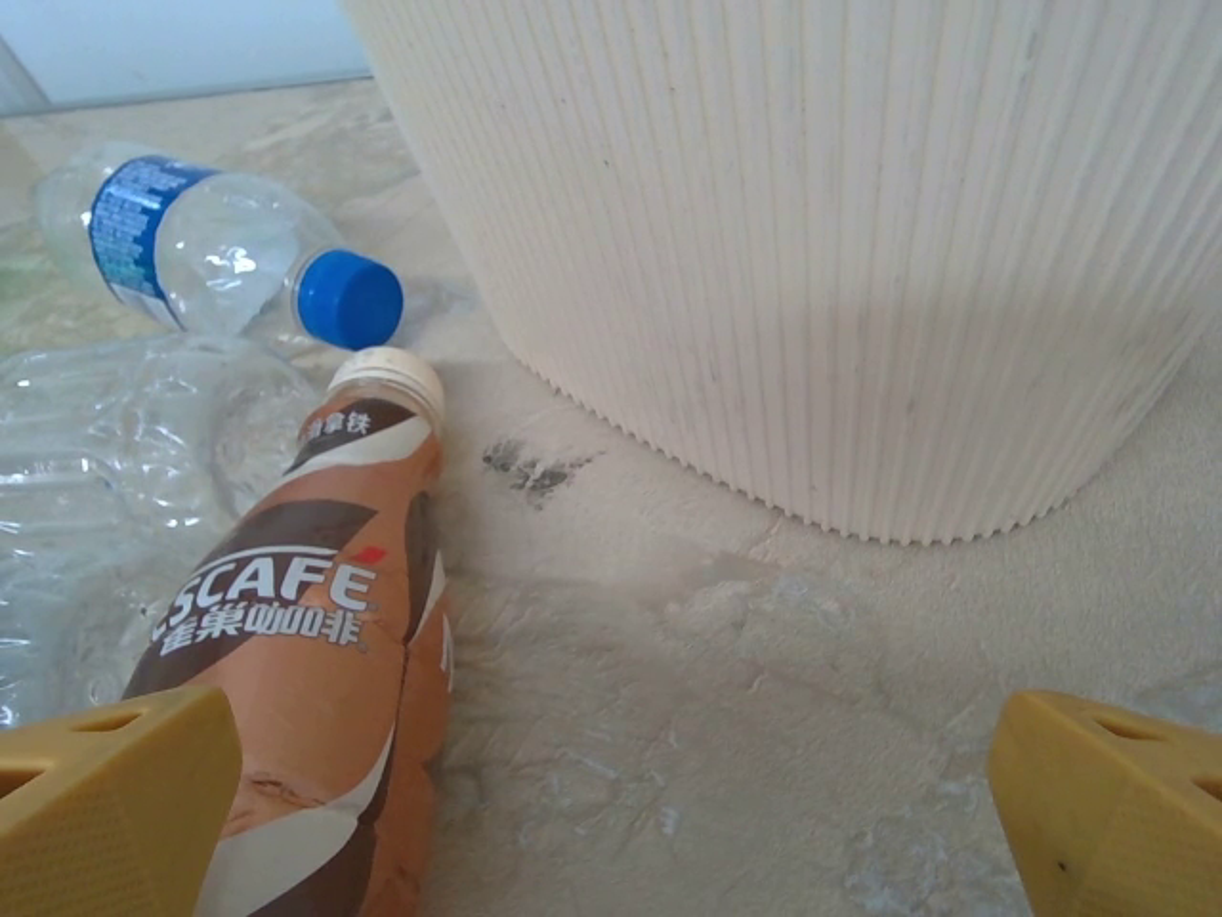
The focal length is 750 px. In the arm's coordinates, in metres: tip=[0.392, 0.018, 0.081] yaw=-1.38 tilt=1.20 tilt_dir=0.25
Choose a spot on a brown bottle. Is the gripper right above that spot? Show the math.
Brown bottle: pixel (316, 650)
Going straight down, the gripper lands at: (668, 862)
Offset right in the picture: about -0.051 m
Offset up in the picture: about 0.020 m
Picture right, in the arm's axes = (cos(yaw), sin(yaw)) = (cos(-1.38), sin(-1.38)) = (0.190, -0.982)
Picture up, in the arm's axes = (-sin(yaw), cos(yaw)) = (0.982, 0.190)
Move = offset right * picture right + offset up * picture up = -0.051 * (0.190, -0.982) + 0.020 * (0.982, 0.190) = (0.010, 0.054) m
Goal = tip + move = (0.392, 0.018) + (0.010, 0.054) = (0.402, 0.072) m
Distance to move = sqrt(0.010^2 + 0.054^2) = 0.055 m
Lined up (within 0.02 m)? 0.055 >= 0.02, so no
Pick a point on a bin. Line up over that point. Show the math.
Bin: pixel (821, 249)
Going straight down, the gripper lands at: (668, 862)
Offset right in the picture: about 0.037 m
Offset up in the picture: about 0.066 m
Picture right, in the arm's axes = (cos(yaw), sin(yaw)) = (cos(-1.38), sin(-1.38)) = (0.190, -0.982)
Picture up, in the arm's axes = (-sin(yaw), cos(yaw)) = (0.982, 0.190)
Move = offset right * picture right + offset up * picture up = 0.037 * (0.190, -0.982) + 0.066 * (0.982, 0.190) = (0.072, -0.024) m
Goal = tip + move = (0.392, 0.018) + (0.072, -0.024) = (0.464, -0.006) m
Distance to move = sqrt(0.072^2 + (-0.024)^2) = 0.076 m
Lined up before moving (within 0.02 m)? 0.076 >= 0.02, so no
